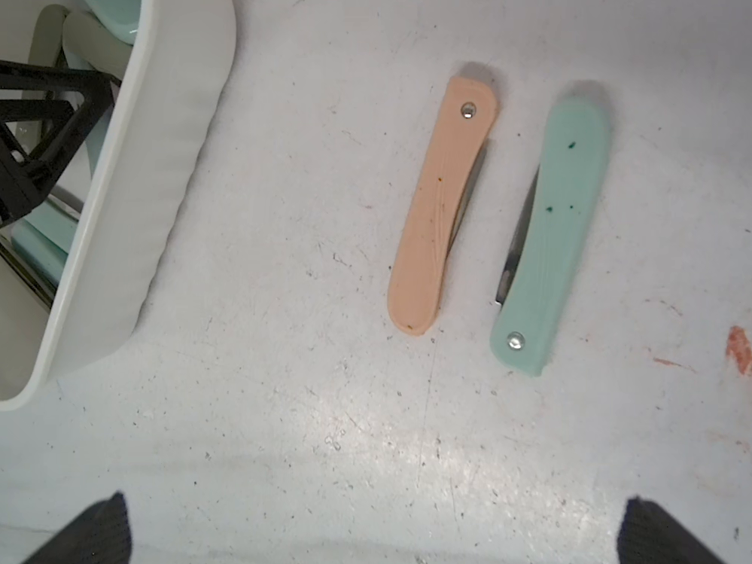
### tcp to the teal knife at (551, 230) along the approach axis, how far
10.5 cm.

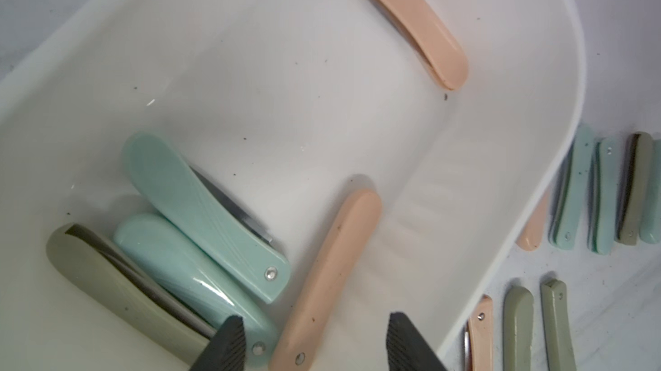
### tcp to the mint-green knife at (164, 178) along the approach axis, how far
5.2 cm.

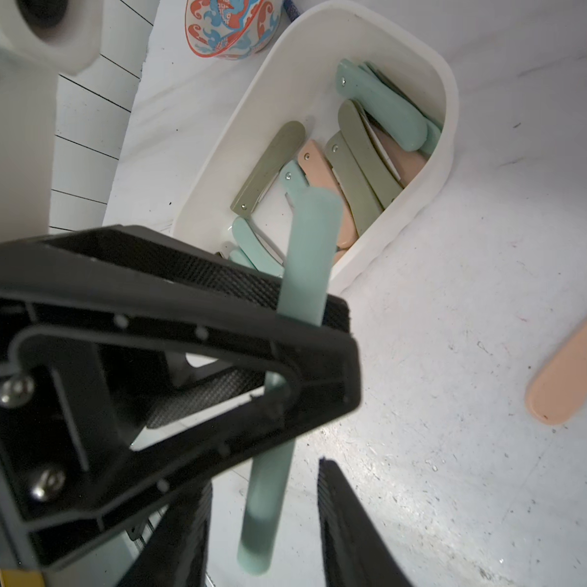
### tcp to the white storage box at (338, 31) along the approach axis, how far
24.0 cm.

